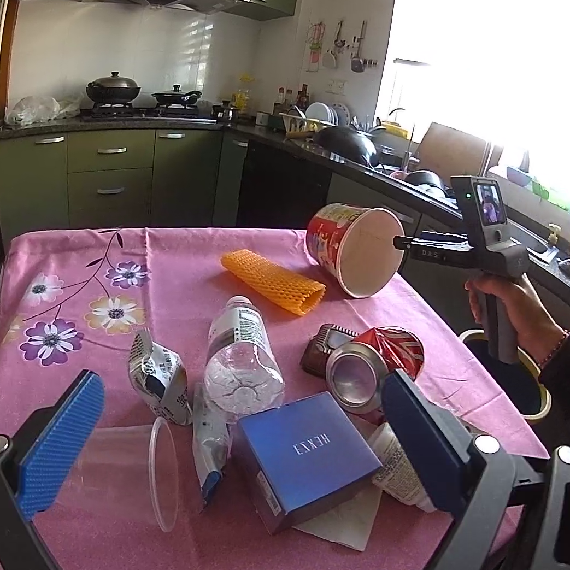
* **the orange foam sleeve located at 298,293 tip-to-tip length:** 0.15m
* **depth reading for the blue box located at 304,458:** 0.19m
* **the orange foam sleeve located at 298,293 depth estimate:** 0.41m
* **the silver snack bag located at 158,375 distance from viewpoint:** 0.23m
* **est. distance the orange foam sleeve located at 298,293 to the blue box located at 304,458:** 0.25m
